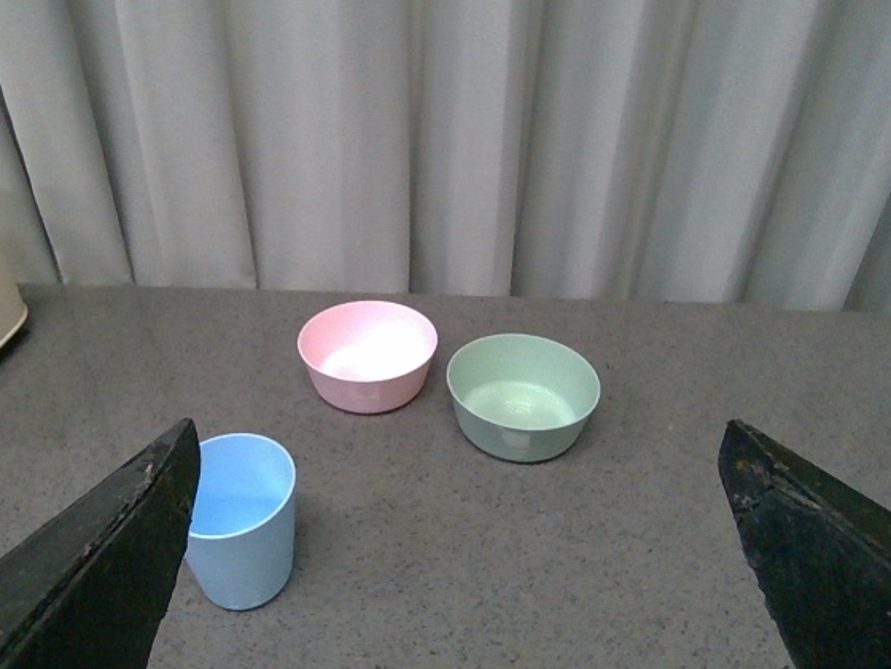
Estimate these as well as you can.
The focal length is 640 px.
**Question:** Estimate the pink bowl seen at <368, 349>'s real width, not how big it looks in the image. In centimetres, please.
**Answer:** 11.4 cm

**Question:** How far apart, point to point, are the pink bowl seen at <368, 349> and the cup seen at <244, 508> (centimetres)?
**Answer:** 21.9 cm

**Question:** Which of the cup seen at <244, 508> and the pink bowl seen at <368, 349> is at the front, depth-wise?
**Answer:** the cup

